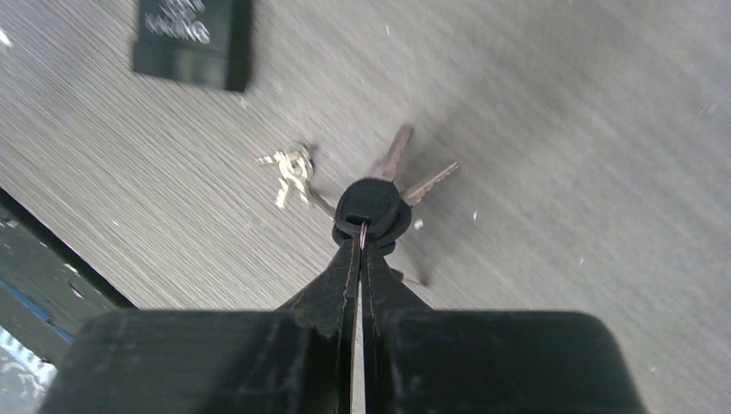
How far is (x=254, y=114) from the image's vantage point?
203 millimetres

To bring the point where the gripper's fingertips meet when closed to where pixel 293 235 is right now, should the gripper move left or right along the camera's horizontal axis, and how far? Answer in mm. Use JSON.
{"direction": "left", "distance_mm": 40}

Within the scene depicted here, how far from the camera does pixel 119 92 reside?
0.22 metres

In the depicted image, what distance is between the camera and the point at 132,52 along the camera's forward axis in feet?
0.59

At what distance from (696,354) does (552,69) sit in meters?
0.16

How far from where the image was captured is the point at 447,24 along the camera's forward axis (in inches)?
6.60

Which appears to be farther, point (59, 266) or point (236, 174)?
point (59, 266)

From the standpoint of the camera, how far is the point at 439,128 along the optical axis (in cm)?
18.2

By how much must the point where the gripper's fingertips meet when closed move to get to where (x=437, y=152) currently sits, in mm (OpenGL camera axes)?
(38, 45, -36)

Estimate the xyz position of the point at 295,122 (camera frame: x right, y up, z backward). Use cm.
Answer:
(-3.9, 4.6, -19.8)

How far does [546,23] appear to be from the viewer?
0.16 metres

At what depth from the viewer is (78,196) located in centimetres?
25.1

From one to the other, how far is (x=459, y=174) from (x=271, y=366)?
0.523 feet

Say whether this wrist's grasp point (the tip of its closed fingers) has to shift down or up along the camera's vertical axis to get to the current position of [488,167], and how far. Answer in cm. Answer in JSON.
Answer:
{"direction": "up", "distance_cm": 3.7}

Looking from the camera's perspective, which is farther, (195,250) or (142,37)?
(195,250)

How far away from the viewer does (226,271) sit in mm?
239

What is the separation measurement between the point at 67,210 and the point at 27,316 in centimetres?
11.0

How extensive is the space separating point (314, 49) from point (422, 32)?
54 mm

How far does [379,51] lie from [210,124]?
104mm

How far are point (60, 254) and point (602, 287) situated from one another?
0.35 meters

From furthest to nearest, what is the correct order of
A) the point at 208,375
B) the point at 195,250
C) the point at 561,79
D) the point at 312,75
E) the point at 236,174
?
the point at 195,250, the point at 236,174, the point at 312,75, the point at 561,79, the point at 208,375

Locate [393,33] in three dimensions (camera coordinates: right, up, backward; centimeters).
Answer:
(1.2, 8.2, -17.4)

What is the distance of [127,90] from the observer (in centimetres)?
21.8

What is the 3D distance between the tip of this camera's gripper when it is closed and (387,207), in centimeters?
2.3

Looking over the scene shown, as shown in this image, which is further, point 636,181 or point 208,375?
point 636,181

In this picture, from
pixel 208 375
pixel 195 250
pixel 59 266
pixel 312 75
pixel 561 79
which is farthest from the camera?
pixel 59 266

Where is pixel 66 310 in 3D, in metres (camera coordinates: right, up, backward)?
(-0.234, -0.080, -0.287)
